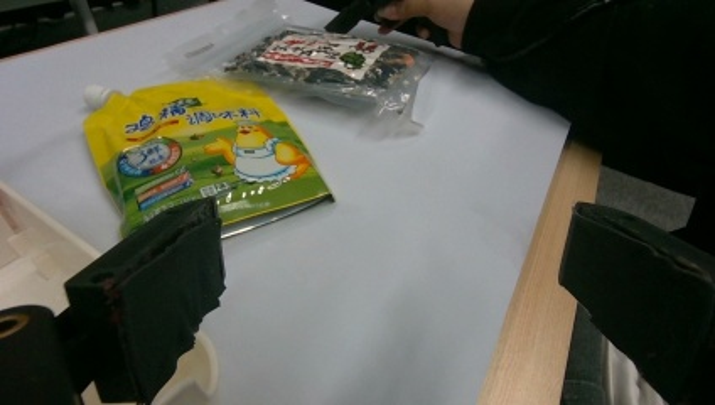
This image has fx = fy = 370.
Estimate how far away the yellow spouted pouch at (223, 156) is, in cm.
25.7
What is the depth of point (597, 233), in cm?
7.7
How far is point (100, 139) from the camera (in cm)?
27.0
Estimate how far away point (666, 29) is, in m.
0.307
